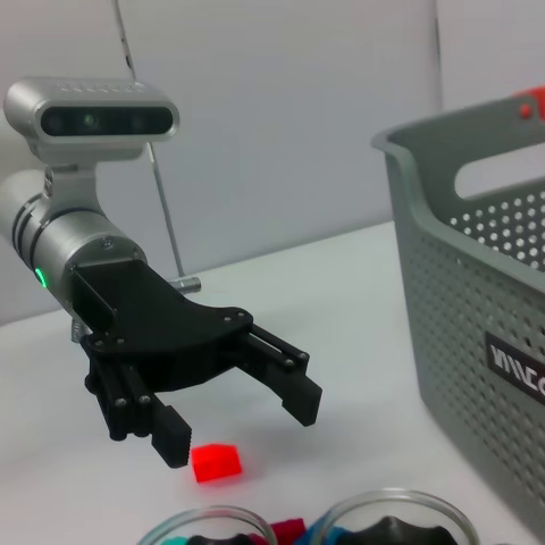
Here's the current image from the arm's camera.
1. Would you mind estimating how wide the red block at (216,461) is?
2.3cm
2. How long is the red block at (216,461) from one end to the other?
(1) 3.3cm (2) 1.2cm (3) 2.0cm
1
